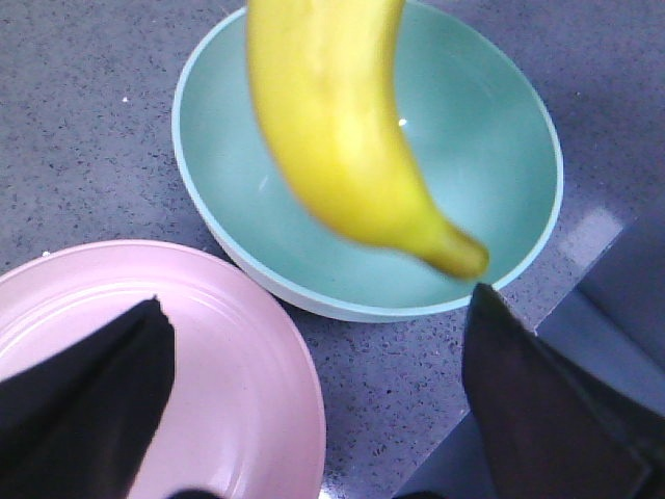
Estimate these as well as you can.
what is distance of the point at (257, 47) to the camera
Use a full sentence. The distance from the camera to the point at (257, 47) is 12 cm.
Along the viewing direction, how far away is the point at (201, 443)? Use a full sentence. Seen from the camera, the point at (201, 443) lies at a depth of 26 cm.
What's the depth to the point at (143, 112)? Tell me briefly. The scene depth at the point at (143, 112) is 35 cm.
